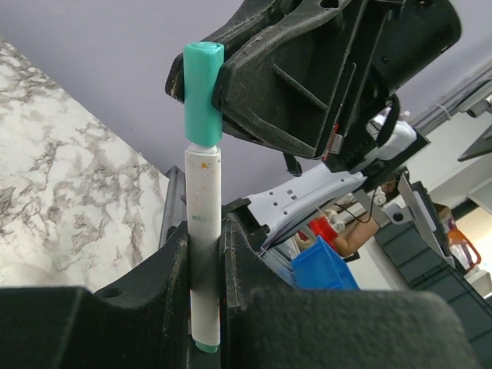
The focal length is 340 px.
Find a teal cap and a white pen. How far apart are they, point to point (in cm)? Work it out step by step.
Teal cap: pixel (203, 93), depth ≈ 10.2 cm
White pen: pixel (203, 190), depth ≈ 11.4 cm
Offset across the image ≈ 3.0 cm
Depth offset = 11.4 - 10.2 = 1.2 cm
Total distance = √(offset across the image² + depth offset²) = √(3.0² + 1.2²) = 3.2 cm
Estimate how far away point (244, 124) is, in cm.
12.1
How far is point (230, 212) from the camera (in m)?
0.451
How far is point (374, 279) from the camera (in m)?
2.437
